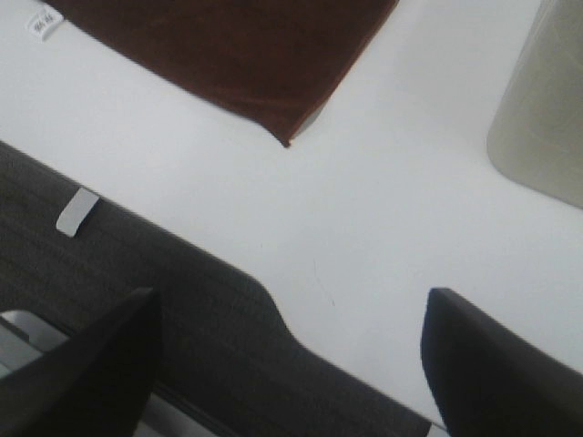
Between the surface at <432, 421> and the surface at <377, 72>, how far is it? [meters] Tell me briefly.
It comes to 0.269 metres.
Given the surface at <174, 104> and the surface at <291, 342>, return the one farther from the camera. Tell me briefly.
The surface at <174, 104>.
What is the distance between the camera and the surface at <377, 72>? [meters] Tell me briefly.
0.389 metres.
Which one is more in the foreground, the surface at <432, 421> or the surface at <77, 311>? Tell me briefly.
The surface at <432, 421> is the nearer one.
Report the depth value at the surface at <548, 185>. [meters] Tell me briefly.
Approximately 0.327 metres.
